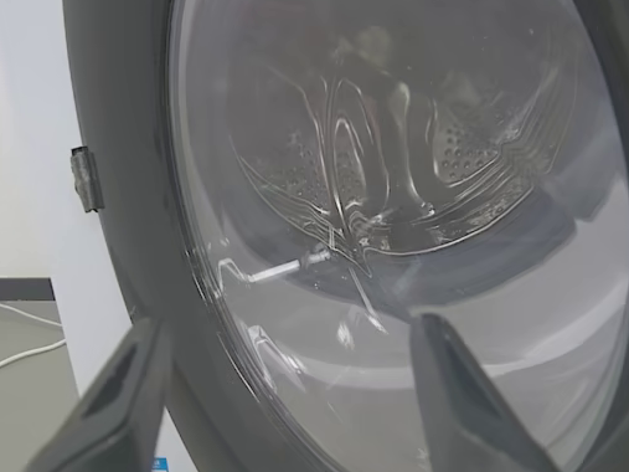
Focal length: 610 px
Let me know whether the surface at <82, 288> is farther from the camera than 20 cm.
Yes.
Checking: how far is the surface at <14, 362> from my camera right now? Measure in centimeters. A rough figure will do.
103 cm.
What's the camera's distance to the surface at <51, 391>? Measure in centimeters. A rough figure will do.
95 cm.
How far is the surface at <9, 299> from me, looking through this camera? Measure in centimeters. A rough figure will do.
122 cm.
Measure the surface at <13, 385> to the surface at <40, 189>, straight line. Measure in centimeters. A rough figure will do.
63 cm.
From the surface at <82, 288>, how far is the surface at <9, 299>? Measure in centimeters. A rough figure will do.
82 cm.
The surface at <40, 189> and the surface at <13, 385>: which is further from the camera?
The surface at <13, 385>.
